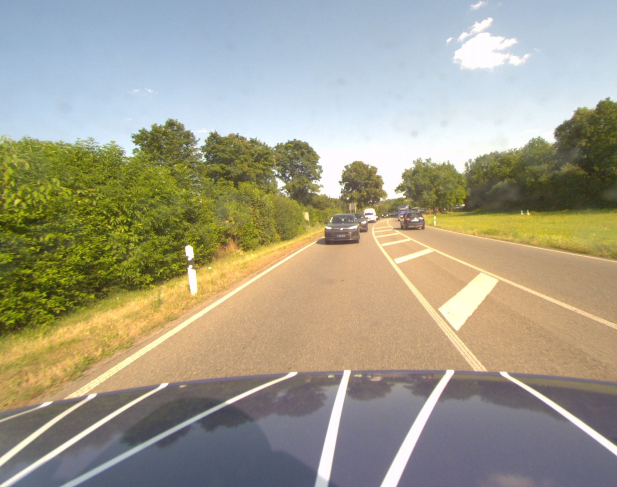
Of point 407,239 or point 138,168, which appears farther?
point 407,239

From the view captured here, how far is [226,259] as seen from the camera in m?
13.5

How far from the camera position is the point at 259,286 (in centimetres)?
781

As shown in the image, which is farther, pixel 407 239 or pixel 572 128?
pixel 572 128

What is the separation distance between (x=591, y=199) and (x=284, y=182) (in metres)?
55.7

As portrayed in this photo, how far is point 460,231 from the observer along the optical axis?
2127 centimetres

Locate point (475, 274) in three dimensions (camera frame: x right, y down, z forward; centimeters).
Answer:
(426, 79, 734)

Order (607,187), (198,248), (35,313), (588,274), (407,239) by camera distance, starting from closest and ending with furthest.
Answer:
1. (35,313)
2. (588,274)
3. (198,248)
4. (407,239)
5. (607,187)

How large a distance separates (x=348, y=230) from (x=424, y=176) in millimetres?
65517

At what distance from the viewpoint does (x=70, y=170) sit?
7452 millimetres

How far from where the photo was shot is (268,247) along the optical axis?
1770 cm

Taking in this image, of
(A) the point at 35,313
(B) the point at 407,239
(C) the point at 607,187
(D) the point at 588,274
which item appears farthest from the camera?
(C) the point at 607,187

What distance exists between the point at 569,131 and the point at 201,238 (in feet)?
249

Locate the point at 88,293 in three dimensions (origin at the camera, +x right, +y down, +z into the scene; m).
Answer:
(-4.35, 0.96, 6.87)

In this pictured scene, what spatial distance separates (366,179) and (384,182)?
5.79 m

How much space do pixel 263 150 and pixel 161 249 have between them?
5054 centimetres

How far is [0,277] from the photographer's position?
5314 millimetres

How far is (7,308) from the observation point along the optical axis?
524 cm

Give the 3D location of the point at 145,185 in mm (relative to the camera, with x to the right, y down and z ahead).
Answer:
(-4005, -1488, 8145)

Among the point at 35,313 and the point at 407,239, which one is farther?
the point at 407,239

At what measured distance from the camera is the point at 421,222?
917 inches

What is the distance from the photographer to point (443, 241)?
50.2 ft

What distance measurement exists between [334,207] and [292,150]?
16.3 m
